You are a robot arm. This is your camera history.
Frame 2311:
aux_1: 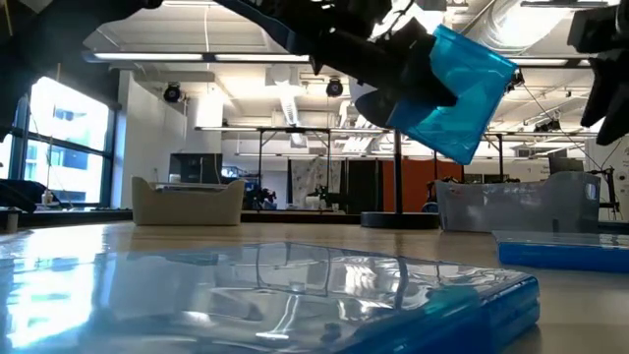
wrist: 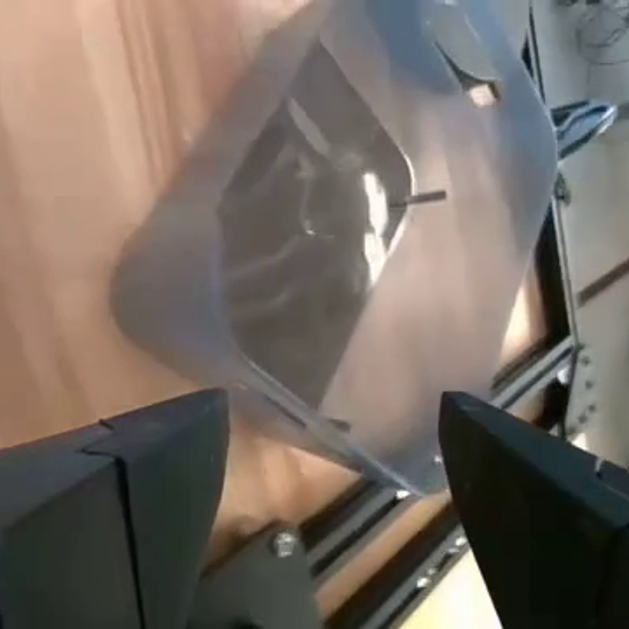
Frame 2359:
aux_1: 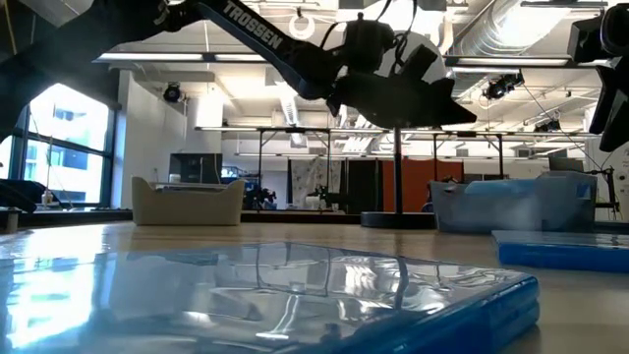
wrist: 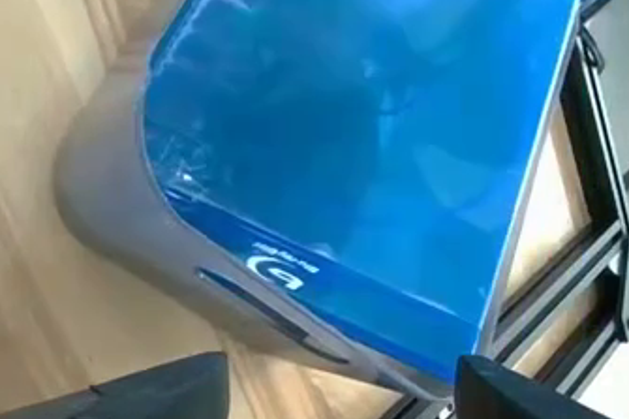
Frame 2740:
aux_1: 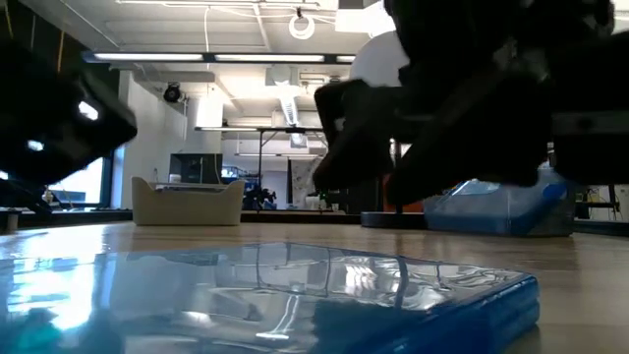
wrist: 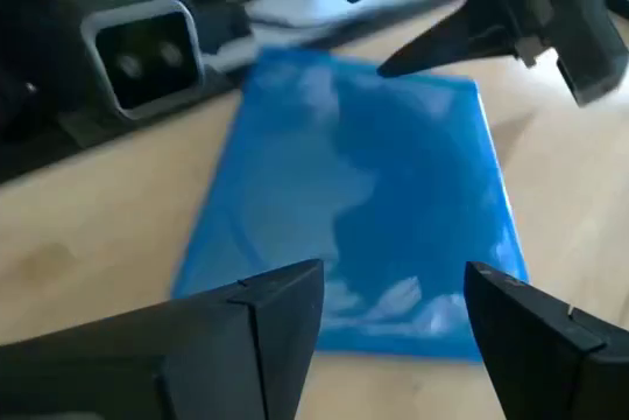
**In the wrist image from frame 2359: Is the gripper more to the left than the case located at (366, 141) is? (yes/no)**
yes

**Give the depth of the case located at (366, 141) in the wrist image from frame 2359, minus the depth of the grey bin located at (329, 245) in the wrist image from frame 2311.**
-0.086 m

